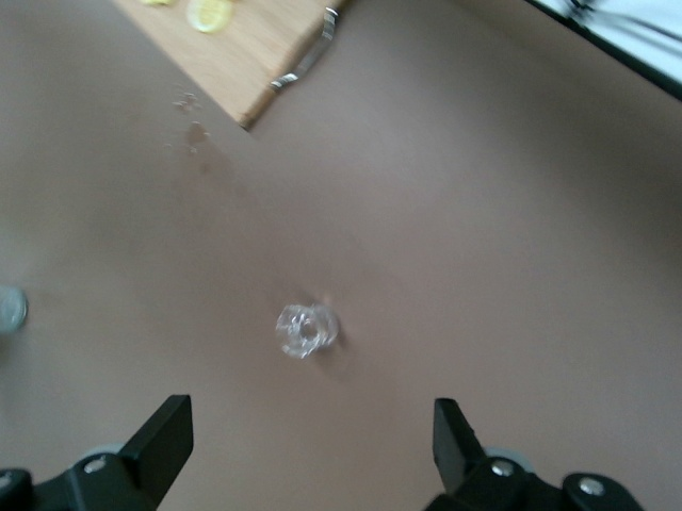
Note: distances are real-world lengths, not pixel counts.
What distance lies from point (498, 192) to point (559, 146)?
0.07 m

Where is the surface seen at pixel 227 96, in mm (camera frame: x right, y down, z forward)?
(-146, -202, 515)

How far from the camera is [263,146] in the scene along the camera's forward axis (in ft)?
1.67

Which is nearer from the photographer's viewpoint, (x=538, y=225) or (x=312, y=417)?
(x=538, y=225)

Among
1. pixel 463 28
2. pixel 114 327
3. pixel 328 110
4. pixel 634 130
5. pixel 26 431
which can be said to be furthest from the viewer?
pixel 26 431

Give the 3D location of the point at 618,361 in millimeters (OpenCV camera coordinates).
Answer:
(241, 91, 358)

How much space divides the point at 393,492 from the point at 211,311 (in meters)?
0.29

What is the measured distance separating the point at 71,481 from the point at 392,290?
0.36 m

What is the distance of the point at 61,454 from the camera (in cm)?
59.3

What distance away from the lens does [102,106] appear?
62.1cm

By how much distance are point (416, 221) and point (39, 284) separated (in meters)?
0.59

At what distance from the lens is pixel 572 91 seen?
0.39 meters

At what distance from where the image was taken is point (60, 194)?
64.0cm

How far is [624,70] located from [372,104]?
24.2 cm

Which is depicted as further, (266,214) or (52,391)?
(52,391)

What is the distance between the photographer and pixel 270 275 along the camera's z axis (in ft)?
1.61

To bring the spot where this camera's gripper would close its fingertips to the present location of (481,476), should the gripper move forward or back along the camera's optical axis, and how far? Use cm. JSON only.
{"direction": "back", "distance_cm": 6.1}

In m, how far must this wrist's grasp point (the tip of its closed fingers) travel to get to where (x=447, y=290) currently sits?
0.28

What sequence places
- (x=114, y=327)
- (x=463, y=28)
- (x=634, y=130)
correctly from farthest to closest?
(x=114, y=327), (x=463, y=28), (x=634, y=130)

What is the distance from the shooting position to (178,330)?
0.53 meters

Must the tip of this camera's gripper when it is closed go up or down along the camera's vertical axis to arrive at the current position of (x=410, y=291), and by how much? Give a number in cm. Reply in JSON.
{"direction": "up", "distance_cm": 2.5}

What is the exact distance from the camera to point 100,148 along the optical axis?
615 millimetres

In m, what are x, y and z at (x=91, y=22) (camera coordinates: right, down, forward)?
(-0.399, -0.371, 0.646)

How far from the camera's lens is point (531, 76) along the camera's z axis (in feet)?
1.32

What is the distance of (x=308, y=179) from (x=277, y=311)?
0.16m

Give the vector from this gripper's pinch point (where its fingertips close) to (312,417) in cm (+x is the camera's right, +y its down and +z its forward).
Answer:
(-2.3, 11.9, 29.3)

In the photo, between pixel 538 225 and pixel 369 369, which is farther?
pixel 369 369
